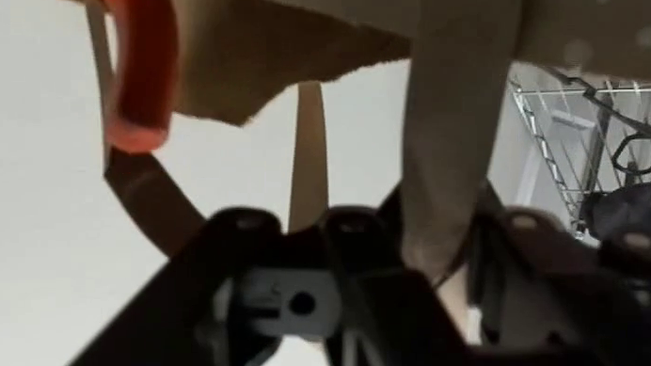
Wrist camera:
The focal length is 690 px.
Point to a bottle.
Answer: I don't see a bottle.
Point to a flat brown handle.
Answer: column 454, row 97
